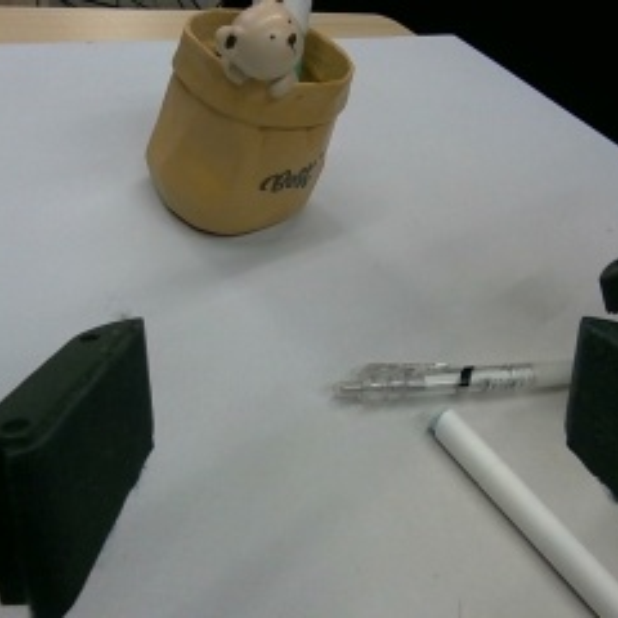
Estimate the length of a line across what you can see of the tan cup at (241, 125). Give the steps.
True span ≈ 7.4 cm
Endpoints: (163, 102), (326, 150)
Apparent span = sqrt((326 - 163)^2 + (150 - 102)^2) = 170 px
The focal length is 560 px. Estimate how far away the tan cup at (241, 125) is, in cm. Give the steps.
Depth = focal length * true span / apparent span = 560 * 7.4 / 170 = 24.4 cm
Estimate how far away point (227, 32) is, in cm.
19.4
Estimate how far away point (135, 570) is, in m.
0.157
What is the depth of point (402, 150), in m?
0.382
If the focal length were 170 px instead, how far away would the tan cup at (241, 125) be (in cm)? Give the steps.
Depth = focal length * true span / apparent span = 170 * 7.4 / 170 = 7.4 cm
